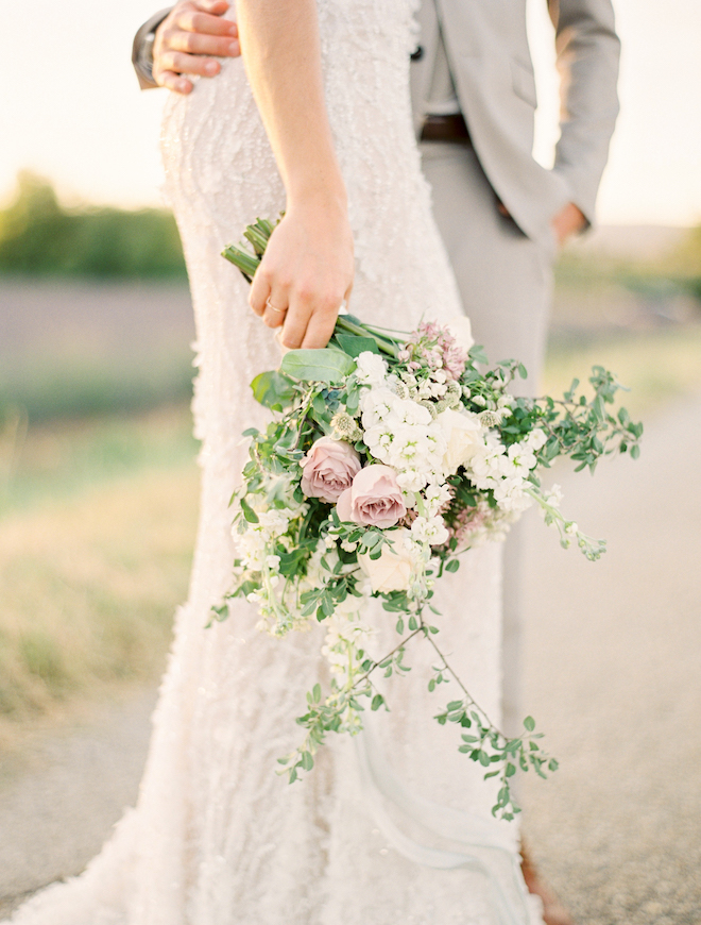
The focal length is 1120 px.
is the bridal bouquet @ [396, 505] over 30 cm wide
yes
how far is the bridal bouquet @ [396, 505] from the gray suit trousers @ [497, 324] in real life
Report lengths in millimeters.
roughly 397 mm
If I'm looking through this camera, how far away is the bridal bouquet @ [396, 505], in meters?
Estimated at 0.943 m.
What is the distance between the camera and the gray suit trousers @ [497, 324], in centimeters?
Around 126.6 cm.
